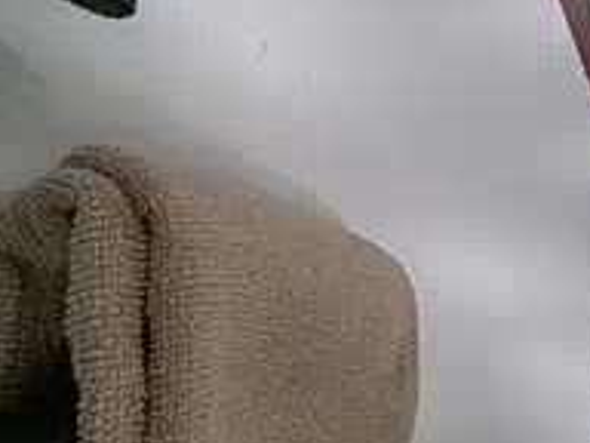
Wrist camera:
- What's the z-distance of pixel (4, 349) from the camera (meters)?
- 0.185 m.
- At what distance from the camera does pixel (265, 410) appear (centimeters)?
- 20.1 cm.
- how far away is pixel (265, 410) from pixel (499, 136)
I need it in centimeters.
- 32.4 cm.
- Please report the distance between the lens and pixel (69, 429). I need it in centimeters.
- 16.1 cm.
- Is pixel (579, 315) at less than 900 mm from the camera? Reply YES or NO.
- YES.
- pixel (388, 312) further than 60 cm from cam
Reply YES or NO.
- NO.
